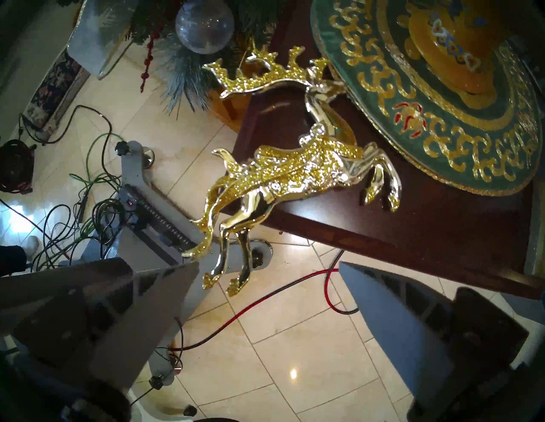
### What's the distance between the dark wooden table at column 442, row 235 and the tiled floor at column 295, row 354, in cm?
86.7 cm

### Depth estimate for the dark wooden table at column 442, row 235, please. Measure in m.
0.122 m

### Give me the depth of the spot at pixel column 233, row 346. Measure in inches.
31.5 in

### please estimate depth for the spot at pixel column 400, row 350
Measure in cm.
6.3 cm

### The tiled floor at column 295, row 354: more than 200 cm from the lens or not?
No

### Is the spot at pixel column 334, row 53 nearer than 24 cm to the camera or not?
Yes

